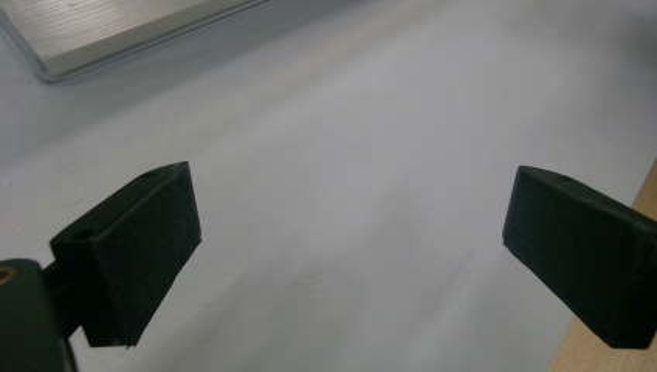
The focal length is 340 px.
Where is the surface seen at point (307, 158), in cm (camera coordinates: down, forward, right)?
(-1.4, 16.7, -1.0)

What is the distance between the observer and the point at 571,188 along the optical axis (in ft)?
0.252

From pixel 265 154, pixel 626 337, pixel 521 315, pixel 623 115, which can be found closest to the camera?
pixel 626 337

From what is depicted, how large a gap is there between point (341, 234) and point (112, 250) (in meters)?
0.096

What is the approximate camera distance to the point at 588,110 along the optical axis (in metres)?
0.212

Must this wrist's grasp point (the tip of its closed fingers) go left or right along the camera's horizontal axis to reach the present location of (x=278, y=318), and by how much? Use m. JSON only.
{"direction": "left", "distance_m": 0.029}

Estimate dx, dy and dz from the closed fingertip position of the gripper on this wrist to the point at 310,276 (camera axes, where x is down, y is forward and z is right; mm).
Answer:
(34, 23, -17)

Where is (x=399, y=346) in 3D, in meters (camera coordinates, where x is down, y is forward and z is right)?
(0.059, 0.124, 0.026)

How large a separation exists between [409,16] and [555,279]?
224 mm

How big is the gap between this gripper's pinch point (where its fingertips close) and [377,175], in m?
0.056

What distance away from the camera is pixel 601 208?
67 millimetres

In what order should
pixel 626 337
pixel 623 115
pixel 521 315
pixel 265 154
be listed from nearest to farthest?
pixel 626 337
pixel 521 315
pixel 265 154
pixel 623 115

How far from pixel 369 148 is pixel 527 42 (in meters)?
0.168

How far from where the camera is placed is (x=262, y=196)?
0.501 ft

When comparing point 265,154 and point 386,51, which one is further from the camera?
point 386,51

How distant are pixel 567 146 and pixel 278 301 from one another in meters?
0.182

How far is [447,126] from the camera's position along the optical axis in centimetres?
19.0

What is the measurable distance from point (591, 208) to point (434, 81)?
0.520 feet

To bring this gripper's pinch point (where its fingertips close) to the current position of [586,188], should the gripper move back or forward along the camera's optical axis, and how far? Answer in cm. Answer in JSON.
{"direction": "back", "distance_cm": 3.4}

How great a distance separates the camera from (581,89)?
22.4 cm

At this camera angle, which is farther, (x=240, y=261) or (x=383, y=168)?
(x=383, y=168)

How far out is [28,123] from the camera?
0.162 meters

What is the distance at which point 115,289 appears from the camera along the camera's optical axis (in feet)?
0.206

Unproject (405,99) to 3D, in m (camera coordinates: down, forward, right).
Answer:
(-0.051, 0.198, 0.045)

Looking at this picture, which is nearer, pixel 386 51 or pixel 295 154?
pixel 295 154

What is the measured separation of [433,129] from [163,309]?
0.511 ft

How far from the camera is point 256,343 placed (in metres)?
0.120
